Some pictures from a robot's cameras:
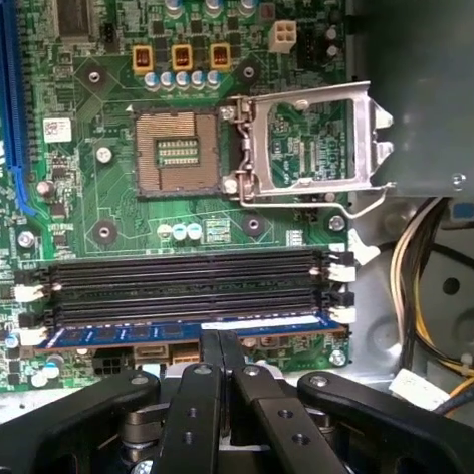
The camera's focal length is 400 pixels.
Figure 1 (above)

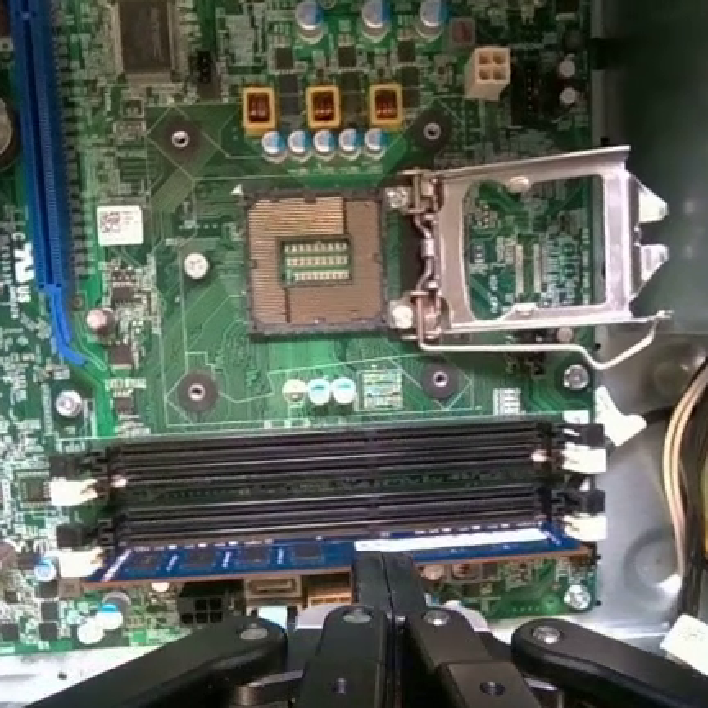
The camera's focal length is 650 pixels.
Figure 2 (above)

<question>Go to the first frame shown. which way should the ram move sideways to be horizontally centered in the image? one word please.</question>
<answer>Right</answer>
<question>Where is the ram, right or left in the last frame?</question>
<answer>Left</answer>
